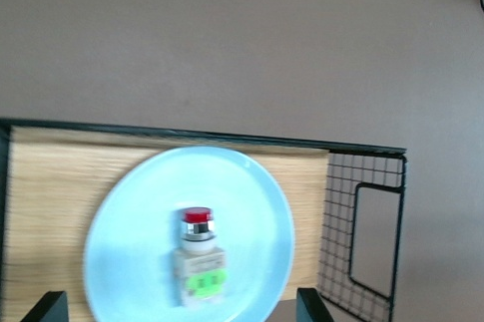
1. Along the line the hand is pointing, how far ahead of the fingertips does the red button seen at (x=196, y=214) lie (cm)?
15.5 cm.
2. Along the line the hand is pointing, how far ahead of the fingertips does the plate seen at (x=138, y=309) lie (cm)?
14.6 cm.
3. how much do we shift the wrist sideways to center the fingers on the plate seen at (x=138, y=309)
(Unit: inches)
Left by 1.9 in.
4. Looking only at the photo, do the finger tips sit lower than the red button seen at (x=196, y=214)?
Yes.
